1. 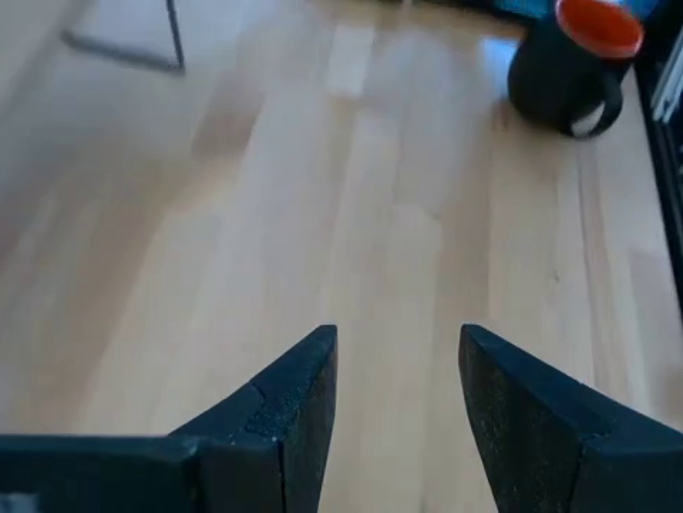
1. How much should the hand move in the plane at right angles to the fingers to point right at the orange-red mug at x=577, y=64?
Right by 19.3 cm; up by 8.2 cm.
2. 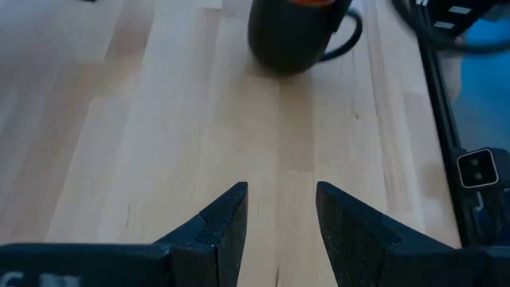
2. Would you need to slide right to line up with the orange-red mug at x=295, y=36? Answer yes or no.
Yes.
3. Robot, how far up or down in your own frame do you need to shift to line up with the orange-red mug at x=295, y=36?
Up by 7.3 cm.
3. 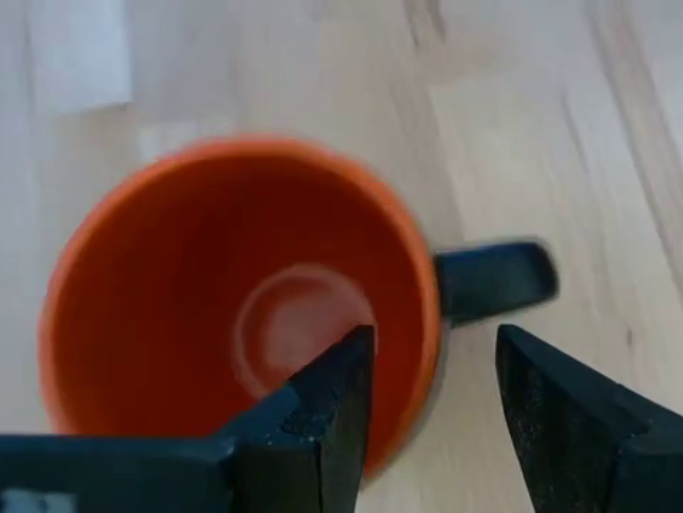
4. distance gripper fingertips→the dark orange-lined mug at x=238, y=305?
9.5 cm.
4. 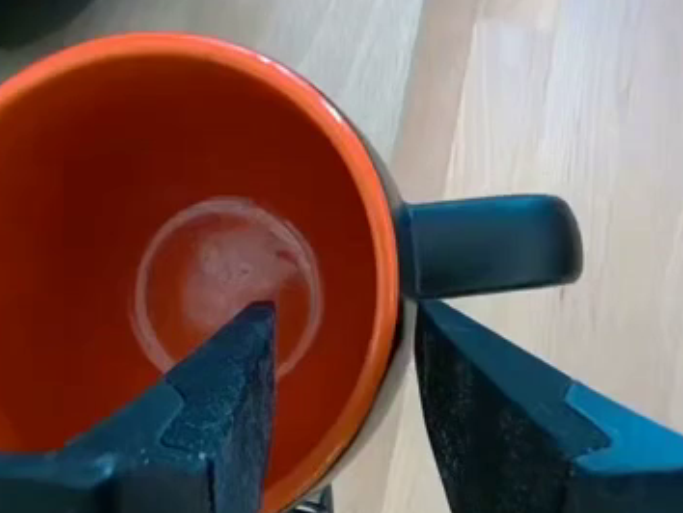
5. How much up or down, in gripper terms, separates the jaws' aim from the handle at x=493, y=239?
Up by 1.1 cm.
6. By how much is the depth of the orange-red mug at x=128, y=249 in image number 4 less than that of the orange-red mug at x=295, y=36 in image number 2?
13.8 cm.
